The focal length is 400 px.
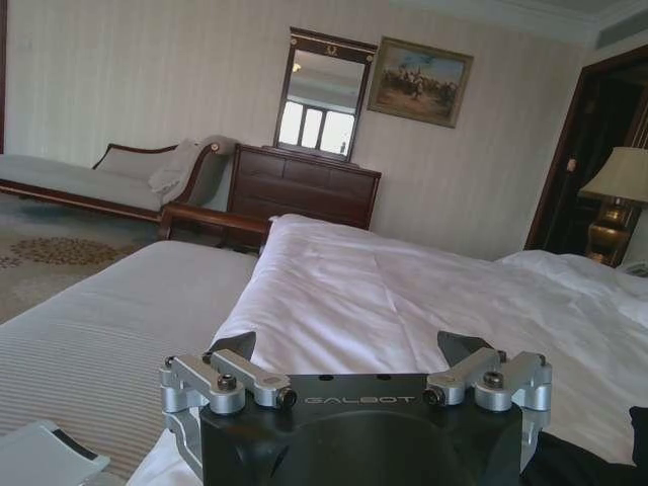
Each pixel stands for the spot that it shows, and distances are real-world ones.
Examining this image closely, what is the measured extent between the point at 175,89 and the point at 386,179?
1.99 m

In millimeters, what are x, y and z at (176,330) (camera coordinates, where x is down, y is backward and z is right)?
(187, -915, -343)

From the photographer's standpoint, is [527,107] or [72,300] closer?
[72,300]

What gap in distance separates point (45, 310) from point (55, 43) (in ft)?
11.32

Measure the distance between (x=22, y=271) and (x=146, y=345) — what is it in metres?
1.74

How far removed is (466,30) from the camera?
131.32 inches

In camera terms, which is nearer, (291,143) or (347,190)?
(347,190)

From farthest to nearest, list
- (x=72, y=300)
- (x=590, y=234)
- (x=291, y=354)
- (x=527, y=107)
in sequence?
1. (x=527, y=107)
2. (x=590, y=234)
3. (x=72, y=300)
4. (x=291, y=354)

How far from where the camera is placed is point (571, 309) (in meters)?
1.09

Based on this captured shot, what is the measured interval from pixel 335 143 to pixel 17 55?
2754mm

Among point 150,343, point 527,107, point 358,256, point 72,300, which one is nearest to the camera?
point 150,343

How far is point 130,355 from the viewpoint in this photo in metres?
0.78

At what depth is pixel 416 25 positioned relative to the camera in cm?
332.2

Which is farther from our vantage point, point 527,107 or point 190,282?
point 527,107

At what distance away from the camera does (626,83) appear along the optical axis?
320.4 cm

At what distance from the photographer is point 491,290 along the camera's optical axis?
3.818 feet

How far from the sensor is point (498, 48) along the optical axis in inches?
132.69

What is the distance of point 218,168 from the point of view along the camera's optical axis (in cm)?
317.0

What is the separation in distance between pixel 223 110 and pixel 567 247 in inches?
128.77

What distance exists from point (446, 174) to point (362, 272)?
9.302 ft

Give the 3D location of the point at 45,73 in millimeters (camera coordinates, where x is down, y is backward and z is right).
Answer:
(-1487, -3348, -2378)

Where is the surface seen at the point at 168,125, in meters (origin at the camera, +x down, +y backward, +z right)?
(-1.082, -3.466, -1.374)

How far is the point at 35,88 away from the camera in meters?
3.37
